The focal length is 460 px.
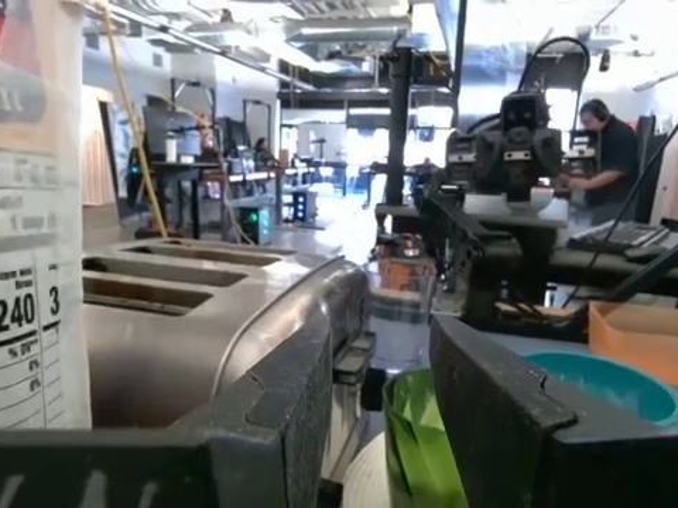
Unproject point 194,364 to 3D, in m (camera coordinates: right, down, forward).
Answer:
(-0.074, 0.057, 0.233)

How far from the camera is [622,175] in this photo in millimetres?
3216

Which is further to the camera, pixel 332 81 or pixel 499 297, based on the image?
pixel 332 81

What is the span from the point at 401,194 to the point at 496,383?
1.192 meters

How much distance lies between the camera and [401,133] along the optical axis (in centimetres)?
119.9

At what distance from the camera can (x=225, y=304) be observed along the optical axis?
0.286 meters

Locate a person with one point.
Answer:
(612,141)

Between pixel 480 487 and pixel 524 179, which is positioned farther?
pixel 524 179

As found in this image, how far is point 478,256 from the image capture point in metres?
0.727

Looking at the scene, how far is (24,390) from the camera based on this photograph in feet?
0.275

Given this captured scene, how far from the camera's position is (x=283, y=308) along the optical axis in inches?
11.45

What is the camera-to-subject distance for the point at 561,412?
60 millimetres

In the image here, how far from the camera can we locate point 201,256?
0.403 metres

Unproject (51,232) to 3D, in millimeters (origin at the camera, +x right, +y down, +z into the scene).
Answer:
(-56, -4, 89)

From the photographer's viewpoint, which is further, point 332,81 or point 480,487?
point 332,81

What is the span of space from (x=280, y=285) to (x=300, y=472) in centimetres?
26.4

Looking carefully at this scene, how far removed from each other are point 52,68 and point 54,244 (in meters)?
0.033

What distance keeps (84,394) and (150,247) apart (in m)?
0.329
